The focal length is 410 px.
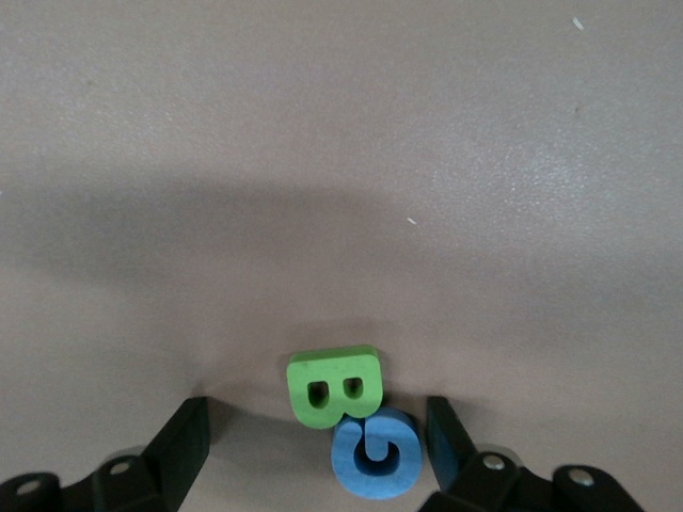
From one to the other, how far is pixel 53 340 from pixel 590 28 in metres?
0.208

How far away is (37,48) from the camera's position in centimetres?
13.3

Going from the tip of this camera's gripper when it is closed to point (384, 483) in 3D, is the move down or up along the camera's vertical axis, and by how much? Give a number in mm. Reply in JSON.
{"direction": "down", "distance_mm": 19}

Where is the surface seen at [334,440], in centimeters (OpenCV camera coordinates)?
(-0.3, 6.3, 14.1)

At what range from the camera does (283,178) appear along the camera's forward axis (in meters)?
0.136

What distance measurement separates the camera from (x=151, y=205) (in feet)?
0.456

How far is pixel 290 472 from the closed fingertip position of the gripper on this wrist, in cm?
2.5

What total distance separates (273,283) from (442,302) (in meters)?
0.058

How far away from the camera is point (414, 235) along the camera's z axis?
0.138 metres

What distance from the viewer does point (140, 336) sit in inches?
5.74

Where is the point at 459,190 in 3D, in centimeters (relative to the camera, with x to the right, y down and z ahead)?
(3.8, -2.2, 13.5)

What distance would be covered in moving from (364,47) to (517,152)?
0.194 ft

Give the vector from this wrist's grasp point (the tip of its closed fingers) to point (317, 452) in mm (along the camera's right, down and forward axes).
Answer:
(1, 12, -13)

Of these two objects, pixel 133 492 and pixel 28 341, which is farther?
pixel 28 341

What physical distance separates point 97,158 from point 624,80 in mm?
173

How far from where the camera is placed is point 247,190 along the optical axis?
137 millimetres

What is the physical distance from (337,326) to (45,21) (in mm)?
137

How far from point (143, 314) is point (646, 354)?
17.6cm

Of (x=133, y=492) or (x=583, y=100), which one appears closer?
(x=133, y=492)

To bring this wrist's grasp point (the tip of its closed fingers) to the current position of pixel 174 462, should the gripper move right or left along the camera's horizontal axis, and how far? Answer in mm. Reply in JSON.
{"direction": "left", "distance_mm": 39}

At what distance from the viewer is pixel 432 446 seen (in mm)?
139

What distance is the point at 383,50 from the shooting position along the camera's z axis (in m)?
0.130

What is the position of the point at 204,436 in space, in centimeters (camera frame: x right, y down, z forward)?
(-5.0, 6.4, 14.6)

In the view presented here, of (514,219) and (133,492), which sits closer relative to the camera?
(133,492)

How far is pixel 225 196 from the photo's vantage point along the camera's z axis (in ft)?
0.452
